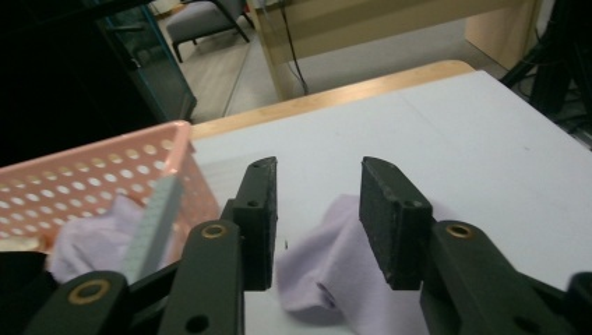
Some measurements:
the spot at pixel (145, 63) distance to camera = 1496 millimeters.
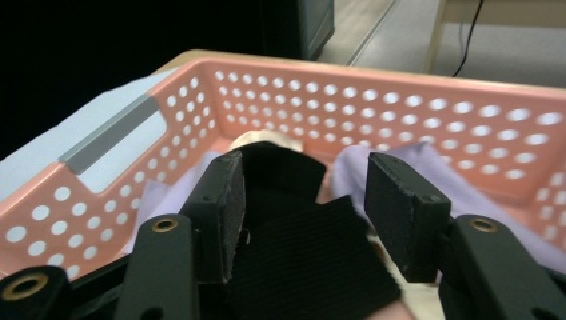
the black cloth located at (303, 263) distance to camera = 170 millimeters.
